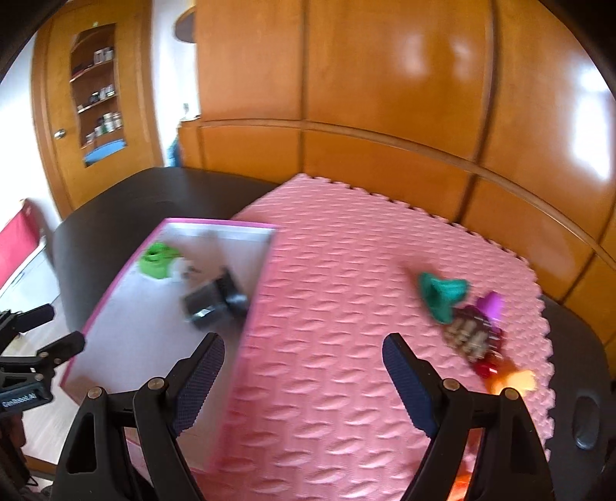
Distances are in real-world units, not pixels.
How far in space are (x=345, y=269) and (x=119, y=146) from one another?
2.194 meters

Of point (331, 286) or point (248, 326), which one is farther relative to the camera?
point (331, 286)

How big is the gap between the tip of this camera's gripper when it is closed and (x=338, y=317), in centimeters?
13.3

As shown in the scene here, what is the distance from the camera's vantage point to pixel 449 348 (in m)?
0.224

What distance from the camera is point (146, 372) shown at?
18.4cm

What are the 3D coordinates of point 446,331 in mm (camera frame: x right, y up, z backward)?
(172, -75, -241)

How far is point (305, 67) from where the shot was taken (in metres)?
0.370

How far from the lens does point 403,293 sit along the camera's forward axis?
0.284 m

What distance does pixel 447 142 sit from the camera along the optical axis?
0.336m

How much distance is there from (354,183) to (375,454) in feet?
1.636

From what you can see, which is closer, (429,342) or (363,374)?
(363,374)

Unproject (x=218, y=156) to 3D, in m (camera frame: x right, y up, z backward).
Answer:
(-0.266, 0.354, -0.656)

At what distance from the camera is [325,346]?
0.754 ft

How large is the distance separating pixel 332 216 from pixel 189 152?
648 millimetres

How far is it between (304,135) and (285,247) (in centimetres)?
31.4

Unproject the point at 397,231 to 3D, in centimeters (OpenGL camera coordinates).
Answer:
(16.1, 6.3, -38.1)

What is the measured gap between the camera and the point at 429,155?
0.373m

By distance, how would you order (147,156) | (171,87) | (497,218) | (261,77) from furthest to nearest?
1. (147,156)
2. (171,87)
3. (261,77)
4. (497,218)

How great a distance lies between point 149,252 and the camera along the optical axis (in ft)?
0.854

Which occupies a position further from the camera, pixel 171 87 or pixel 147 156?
pixel 147 156

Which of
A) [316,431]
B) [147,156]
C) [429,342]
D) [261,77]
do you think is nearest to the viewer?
[316,431]

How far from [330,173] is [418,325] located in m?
0.399

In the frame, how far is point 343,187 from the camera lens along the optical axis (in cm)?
49.2

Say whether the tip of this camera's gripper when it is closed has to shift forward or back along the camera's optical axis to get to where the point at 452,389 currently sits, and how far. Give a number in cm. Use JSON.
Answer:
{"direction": "back", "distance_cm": 6.5}

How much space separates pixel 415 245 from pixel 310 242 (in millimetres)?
173

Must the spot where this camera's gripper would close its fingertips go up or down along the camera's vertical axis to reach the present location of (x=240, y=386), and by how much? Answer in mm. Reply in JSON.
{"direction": "down", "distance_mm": 71}

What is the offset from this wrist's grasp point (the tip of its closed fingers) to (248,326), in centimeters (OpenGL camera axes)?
(-5.1, -1.6, -7.8)
